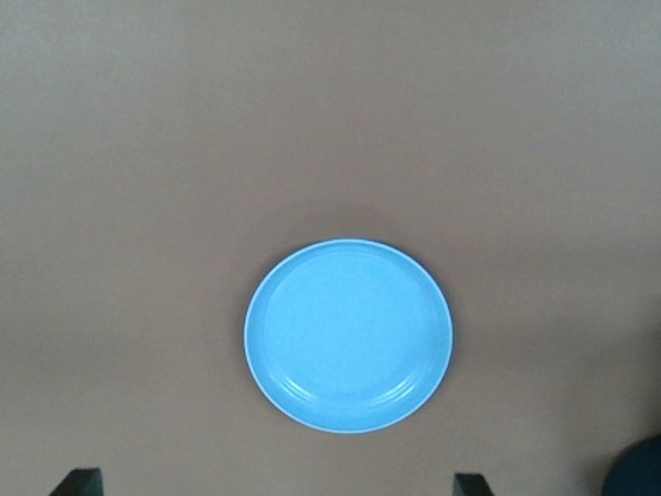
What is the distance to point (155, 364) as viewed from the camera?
0.60m

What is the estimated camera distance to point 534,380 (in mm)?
592

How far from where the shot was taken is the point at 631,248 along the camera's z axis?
0.56 m

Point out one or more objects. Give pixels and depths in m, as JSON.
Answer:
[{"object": "sky-blue plate", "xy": [348, 337], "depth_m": 0.579}]

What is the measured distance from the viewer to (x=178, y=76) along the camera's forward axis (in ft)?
1.76

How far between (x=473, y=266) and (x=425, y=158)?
0.368ft

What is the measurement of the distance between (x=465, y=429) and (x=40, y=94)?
523 mm

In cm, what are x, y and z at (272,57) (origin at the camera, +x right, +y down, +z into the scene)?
(-5.2, -16.8, 53.2)

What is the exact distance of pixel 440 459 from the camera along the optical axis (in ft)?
2.01

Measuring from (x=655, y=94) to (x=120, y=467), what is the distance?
64.0 cm

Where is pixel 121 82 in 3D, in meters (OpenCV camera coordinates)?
(-0.189, -0.150, 0.538)

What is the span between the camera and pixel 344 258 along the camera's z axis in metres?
0.56

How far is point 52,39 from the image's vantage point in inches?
20.94

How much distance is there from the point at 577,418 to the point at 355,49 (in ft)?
1.39

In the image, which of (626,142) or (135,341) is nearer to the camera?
(626,142)

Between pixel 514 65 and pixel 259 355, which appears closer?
pixel 514 65

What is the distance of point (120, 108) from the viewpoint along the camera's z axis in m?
0.54
